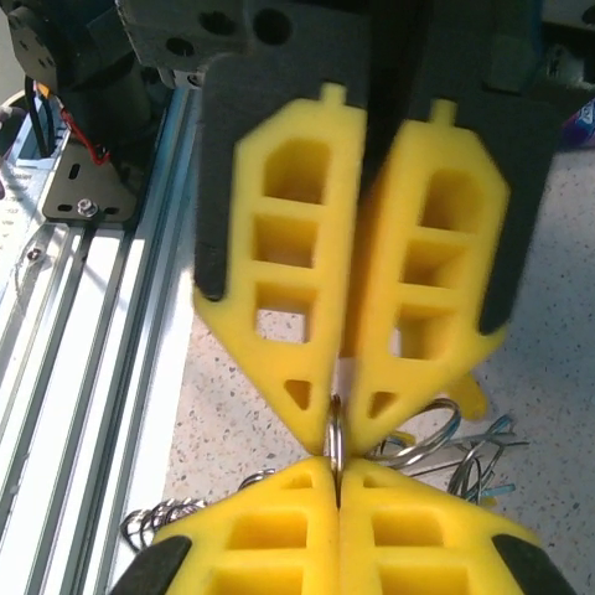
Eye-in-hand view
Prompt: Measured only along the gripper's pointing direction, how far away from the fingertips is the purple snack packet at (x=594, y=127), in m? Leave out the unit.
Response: 0.373

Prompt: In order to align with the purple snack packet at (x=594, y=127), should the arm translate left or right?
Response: right

